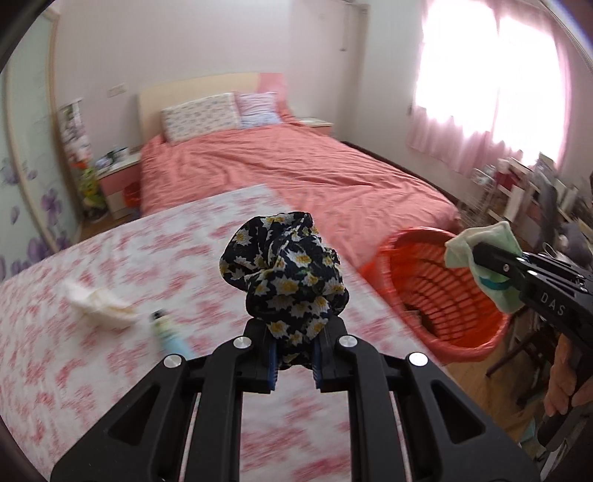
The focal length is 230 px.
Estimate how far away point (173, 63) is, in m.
1.366
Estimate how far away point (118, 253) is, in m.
0.303
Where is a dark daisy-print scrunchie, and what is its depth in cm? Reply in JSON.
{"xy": [285, 276], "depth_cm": 8.3}
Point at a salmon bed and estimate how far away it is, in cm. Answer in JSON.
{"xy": [289, 174], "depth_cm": 115.1}
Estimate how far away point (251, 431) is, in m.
0.150
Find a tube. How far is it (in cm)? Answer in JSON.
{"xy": [169, 330], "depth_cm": 20.7}
